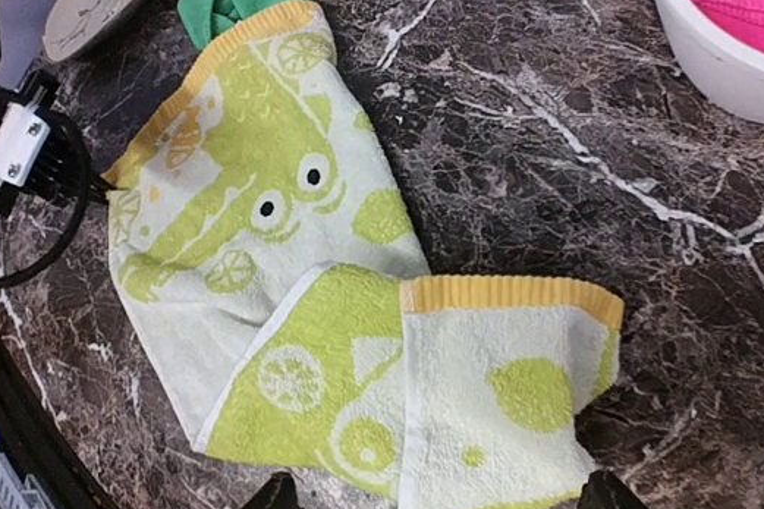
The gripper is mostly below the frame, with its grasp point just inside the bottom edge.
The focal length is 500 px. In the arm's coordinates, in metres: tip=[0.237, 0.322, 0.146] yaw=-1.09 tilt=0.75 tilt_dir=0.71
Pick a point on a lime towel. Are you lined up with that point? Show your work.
Lime towel: at (301, 335)
Spot straight below the gripper: (497, 442)
Error right in the picture ≈ -0.086 m
Error up in the picture ≈ 0.045 m
Picture right, in the arm's axes = (cos(yaw), sin(yaw)) = (cos(-1.09), sin(-1.09)) = (0.462, -0.887)
Picture up, in the arm's axes = (-sin(yaw), cos(yaw)) = (0.887, 0.462)
Move = error right * picture right + error up * picture up = -0.086 * (0.462, -0.887) + 0.045 * (0.887, 0.462) = (0.000, 0.097) m
Target = tip + move = (0.237, 0.322) + (0.000, 0.097) = (0.237, 0.419) m
Length of the move = sqrt(0.000^2 + 0.097^2) = 0.097 m
Lined up (within 0.02 m)? 0.097 >= 0.02, so no
